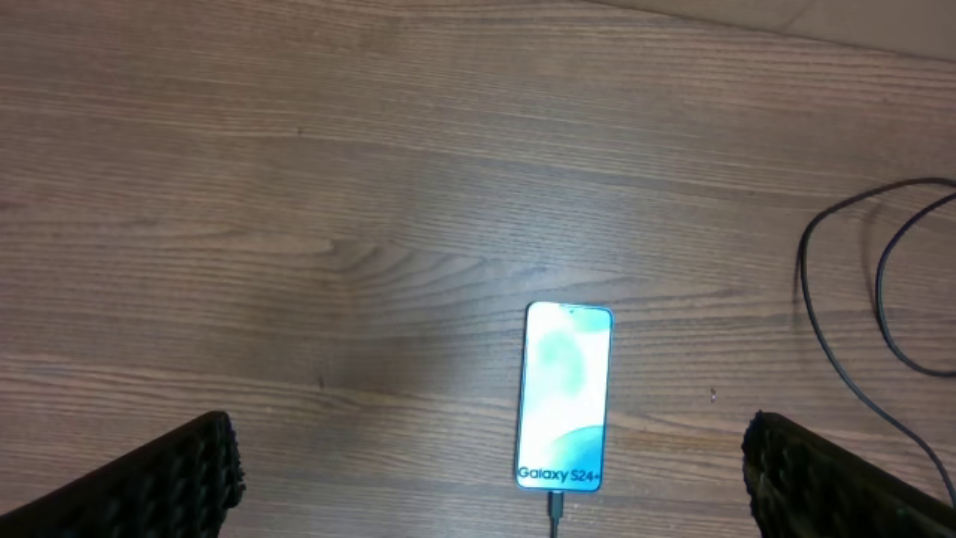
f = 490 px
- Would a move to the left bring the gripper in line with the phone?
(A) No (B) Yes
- A
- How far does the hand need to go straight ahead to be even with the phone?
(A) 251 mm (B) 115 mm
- A
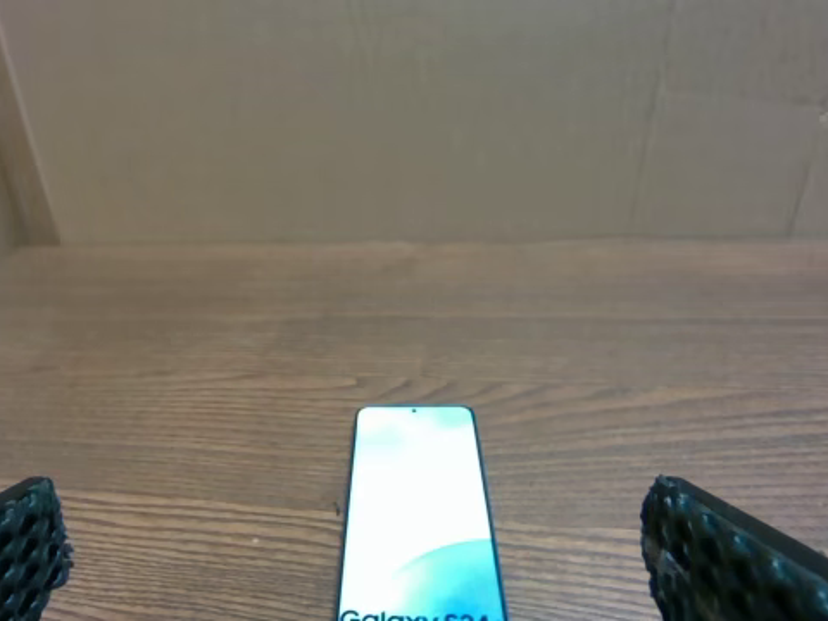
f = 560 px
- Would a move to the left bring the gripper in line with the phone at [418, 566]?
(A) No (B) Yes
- A
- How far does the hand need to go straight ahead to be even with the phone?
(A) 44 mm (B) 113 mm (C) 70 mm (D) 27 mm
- B
